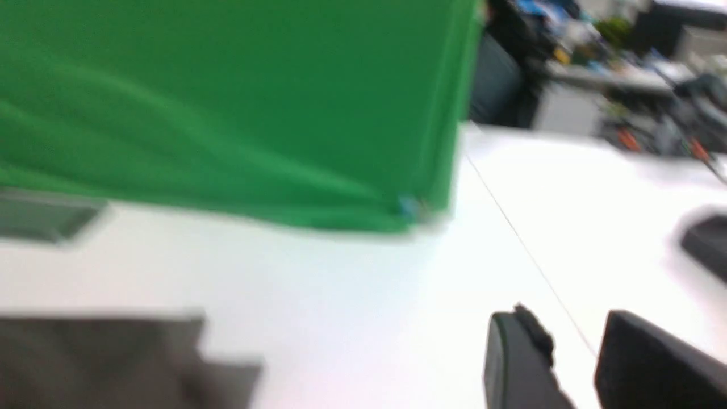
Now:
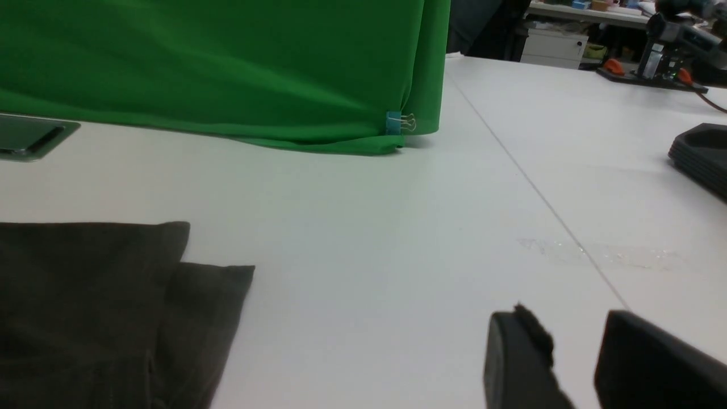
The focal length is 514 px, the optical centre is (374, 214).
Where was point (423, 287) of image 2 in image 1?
[427, 387]
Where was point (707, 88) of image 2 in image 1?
[717, 158]
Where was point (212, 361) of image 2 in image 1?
out of view
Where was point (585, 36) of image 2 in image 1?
[601, 96]
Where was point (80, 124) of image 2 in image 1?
[110, 206]
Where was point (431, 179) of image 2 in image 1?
[441, 265]
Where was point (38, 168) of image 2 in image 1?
[71, 253]
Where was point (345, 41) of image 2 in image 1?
[360, 132]
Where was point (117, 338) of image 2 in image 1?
out of view
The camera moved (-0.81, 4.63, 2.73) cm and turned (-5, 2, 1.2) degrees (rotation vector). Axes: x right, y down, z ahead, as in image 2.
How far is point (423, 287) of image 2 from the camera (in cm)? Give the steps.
Same point in image 1: (427, 387)
Lens distortion: small
Corrected for the turn = (427, 387) rotated by (5, -2, -1.2) degrees = (411, 337)
Parallax in y = 337 - 287 = 50 px
Pixels from centre = 337 - 214 = 123 px
Depth = (focal length * move down - pixels from centre * move ahead) / parallax = (514 * 4.63 - 123 * 2.73) / 50 = (2379.82 - 335.79) / 50 = 2044.03 / 50 = 40.9 cm
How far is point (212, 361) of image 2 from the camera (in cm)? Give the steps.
Same point in image 1: out of view, so can't triangulate
Depth ≈ 31.7 cm
